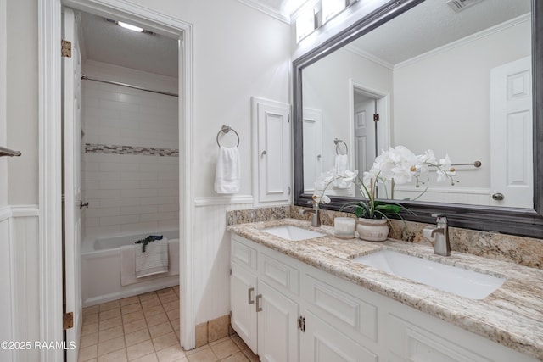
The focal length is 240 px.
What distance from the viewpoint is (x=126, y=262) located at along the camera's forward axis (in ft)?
7.75

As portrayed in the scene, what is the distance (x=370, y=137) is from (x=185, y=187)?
1.24 meters

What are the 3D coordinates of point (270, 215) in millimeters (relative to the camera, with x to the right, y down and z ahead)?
(-10, 274, 1924)

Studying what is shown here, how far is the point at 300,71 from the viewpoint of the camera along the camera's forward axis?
2.01 m

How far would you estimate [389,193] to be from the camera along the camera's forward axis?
1420mm

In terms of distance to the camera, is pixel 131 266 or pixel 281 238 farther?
pixel 131 266

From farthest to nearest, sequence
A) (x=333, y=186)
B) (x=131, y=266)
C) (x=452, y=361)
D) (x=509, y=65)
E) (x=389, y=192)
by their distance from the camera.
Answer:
1. (x=131, y=266)
2. (x=333, y=186)
3. (x=389, y=192)
4. (x=509, y=65)
5. (x=452, y=361)

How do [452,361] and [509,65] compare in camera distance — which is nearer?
[452,361]

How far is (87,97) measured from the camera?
2.73m

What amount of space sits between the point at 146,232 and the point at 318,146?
2443 mm

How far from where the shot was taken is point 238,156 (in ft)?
5.72

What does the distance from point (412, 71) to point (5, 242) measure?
7.14 feet

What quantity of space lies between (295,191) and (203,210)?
30.4 inches

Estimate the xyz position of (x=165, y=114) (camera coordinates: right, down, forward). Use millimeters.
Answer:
(-1403, -883, 3223)

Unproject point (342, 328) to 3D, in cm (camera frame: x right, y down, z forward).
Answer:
(26, 54, 89)

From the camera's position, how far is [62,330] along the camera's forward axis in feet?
4.32

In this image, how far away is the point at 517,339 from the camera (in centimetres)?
49

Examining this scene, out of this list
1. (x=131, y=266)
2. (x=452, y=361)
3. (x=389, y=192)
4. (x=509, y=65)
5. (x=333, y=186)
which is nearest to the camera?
(x=452, y=361)

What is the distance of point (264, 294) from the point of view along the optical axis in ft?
4.41

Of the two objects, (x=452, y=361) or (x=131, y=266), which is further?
(x=131, y=266)

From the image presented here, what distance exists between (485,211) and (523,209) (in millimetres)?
113

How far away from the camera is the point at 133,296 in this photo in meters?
2.39

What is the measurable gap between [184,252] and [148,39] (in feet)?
6.65
